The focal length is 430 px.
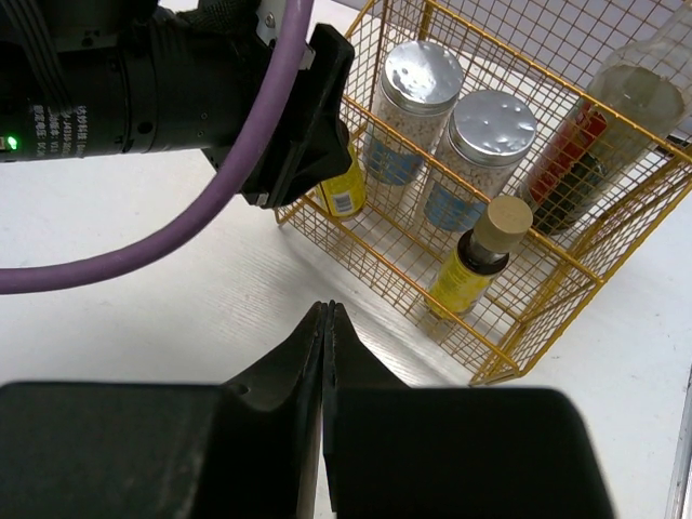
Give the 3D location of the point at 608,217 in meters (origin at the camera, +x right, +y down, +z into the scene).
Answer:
(0.252, -0.046, 0.403)

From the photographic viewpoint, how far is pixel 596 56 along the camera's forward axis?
482 mm

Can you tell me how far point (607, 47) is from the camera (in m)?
0.47

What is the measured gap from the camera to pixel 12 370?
1.286 ft

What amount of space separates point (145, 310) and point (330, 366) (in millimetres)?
380

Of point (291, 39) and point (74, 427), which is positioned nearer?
point (74, 427)

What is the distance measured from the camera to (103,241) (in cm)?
44.2

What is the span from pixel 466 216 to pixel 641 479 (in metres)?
0.28

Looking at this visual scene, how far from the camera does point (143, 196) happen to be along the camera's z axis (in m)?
0.46

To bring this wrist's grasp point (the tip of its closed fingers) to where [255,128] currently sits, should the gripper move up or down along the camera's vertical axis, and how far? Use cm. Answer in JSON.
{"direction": "up", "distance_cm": 6.0}

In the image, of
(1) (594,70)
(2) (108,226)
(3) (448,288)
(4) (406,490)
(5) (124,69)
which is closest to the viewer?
(4) (406,490)

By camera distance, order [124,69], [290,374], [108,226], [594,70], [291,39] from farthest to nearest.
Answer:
[594,70] > [108,226] > [124,69] > [291,39] > [290,374]

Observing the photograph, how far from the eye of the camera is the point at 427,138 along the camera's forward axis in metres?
0.32

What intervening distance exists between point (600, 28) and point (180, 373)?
0.57m

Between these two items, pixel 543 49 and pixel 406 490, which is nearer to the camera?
pixel 406 490

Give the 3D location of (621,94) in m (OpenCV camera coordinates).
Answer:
(0.179, -0.112, 0.273)

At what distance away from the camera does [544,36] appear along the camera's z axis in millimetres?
492

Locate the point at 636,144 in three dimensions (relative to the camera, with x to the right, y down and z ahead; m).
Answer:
(0.193, -0.081, 0.279)

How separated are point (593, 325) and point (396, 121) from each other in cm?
29.3

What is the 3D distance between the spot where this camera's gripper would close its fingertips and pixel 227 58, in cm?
12.3

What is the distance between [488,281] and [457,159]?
3.49 inches

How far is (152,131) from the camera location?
0.18 metres

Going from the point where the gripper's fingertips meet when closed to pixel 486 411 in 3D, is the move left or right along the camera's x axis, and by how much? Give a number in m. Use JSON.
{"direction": "right", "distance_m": 0.017}

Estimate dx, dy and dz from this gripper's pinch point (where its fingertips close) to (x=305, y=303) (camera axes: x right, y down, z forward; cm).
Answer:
(-3.4, 2.1, 27.4)

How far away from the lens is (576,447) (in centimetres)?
3.1

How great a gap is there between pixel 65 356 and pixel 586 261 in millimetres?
487

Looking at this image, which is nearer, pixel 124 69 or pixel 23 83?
pixel 23 83
